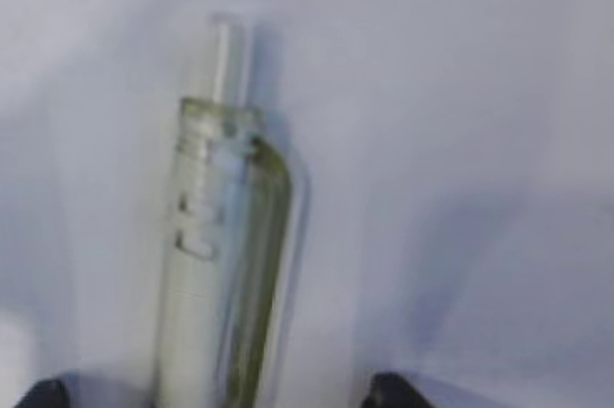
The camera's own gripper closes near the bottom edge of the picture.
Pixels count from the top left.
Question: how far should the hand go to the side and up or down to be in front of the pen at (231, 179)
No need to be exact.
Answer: Right: 0 cm / up: 3 cm.

